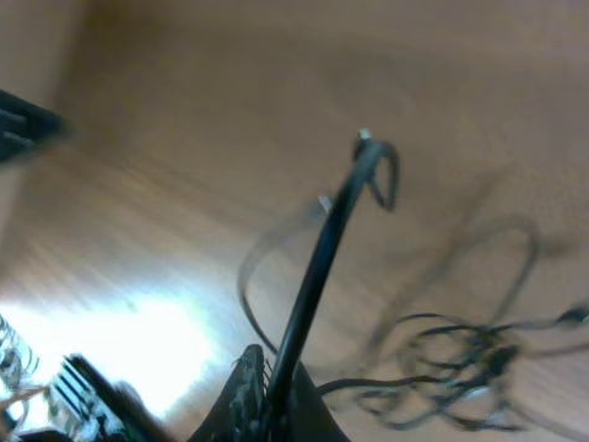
pixel (562, 114)/pixel (109, 253) closer to camera - Pixel (562, 114)
pixel (455, 413) vs pixel (55, 235) nearer - Pixel (455, 413)
lens-to-pixel (73, 158) distance - 73.9 centimetres
pixel (311, 209) depth - 48.9 centimetres
direct distance pixel (55, 235)–pixel (455, 413) - 71.6 centimetres
distance camera to pixel (534, 334) - 36.8 centimetres
